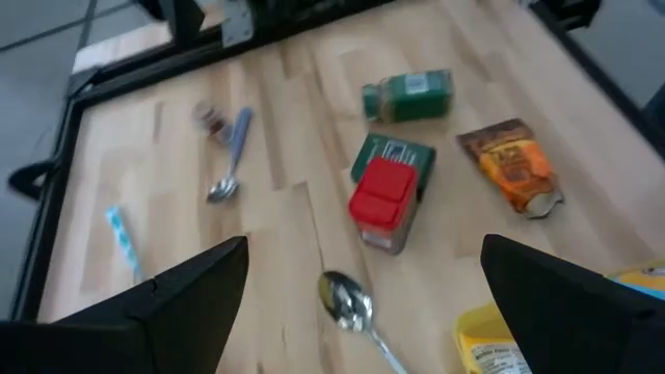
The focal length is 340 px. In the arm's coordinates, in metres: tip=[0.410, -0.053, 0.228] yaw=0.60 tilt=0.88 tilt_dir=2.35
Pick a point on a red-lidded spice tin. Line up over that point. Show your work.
Red-lidded spice tin: at (381, 204)
Going straight down, the gripper lands at: (401, 333)
Offset right in the image ~ -0.005 m
Offset up in the image ~ 0.095 m
Image right, in the arm's axes = (cos(yaw), sin(yaw)) = (cos(0.60), sin(0.60)) = (0.825, 0.565)
Image up, in the arm's axes = (-sin(yaw), cos(yaw)) = (-0.565, 0.825)
Move = offset right * image right + offset up * image up = -0.005 * (0.825, 0.565) + 0.095 * (-0.565, 0.825) = (-0.058, 0.076) m
New position = tip + move = (0.410, -0.053) + (-0.058, 0.076) = (0.352, 0.023) m
Distance to move = sqrt((-0.058)**2 + 0.076**2) = 0.096 m
Lined up before moving (within 0.02 m)? 0.096 >= 0.02, so no
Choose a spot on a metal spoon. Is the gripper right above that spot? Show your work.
Metal spoon: at (224, 187)
Going straight down, the gripper lands at: (401, 333)
Offset right in the image ~ -0.205 m
Offset up in the image ~ 0.174 m
Image right, in the arm's axes = (cos(yaw), sin(yaw)) = (cos(0.60), sin(0.60)) = (0.825, 0.565)
Image up, in the arm's axes = (-sin(yaw), cos(yaw)) = (-0.565, 0.825)
Move = offset right * image right + offset up * image up = -0.205 * (0.825, 0.565) + 0.174 * (-0.565, 0.825) = (-0.267, 0.028) m
New position = tip + move = (0.410, -0.053) + (-0.267, 0.028) = (0.143, -0.025) m
Distance to move = sqrt((-0.267)**2 + 0.028**2) = 0.268 m
Lined up (within 0.02 m)? 0.268 >= 0.02, so no
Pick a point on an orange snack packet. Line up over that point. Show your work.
Orange snack packet: at (502, 147)
Going straight down, the gripper lands at: (401, 333)
Offset right in the image ~ 0.129 m
Offset up in the image ~ 0.188 m
Image right, in the arm's axes = (cos(yaw), sin(yaw)) = (cos(0.60), sin(0.60)) = (0.825, 0.565)
Image up, in the arm's axes = (-sin(yaw), cos(yaw)) = (-0.565, 0.825)
Move = offset right * image right + offset up * image up = 0.129 * (0.825, 0.565) + 0.188 * (-0.565, 0.825) = (0.000, 0.228) m
New position = tip + move = (0.410, -0.053) + (0.000, 0.228) = (0.410, 0.175) m
Distance to move = sqrt(0.000**2 + 0.228**2) = 0.228 m
Lined up before moving (within 0.02 m)? 0.228 >= 0.02, so no
